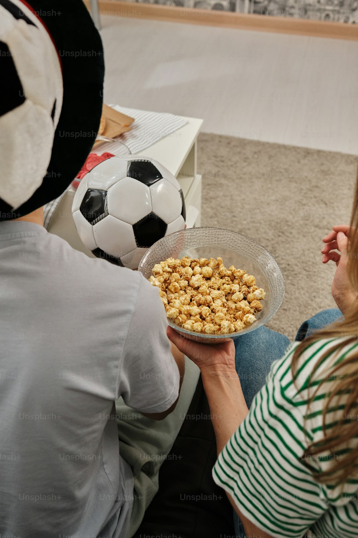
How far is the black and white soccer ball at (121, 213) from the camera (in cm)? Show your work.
Edges: (71, 212), (185, 212)
Physical span ≈ 27.7 cm
Apparent span = 185 - 71 = 114 px
Focal length ≈ 450 px
Distance = focal length · physical span / apparent span = 450 · 27.7 / 114 = 109.3 cm
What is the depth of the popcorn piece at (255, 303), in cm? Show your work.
Edges: (248, 294), (259, 311)
Physical span ≈ 4.3 cm
Apparent span = √((259 - 248)² + (311 - 294)²) = 20 px
Distance = focal length · physical span / apparent span = 450 · 4.3 / 20 = 96.8 cm
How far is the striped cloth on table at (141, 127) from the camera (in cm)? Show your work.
Edges: (111, 108), (187, 120)
Physical span ≈ 26.0 cm
Apparent span = √((187 - 111)² + (120 - 108)²) = 77 px
Distance = focal length · physical span / apparent span = 450 · 26.0 / 77 = 151.9 cm
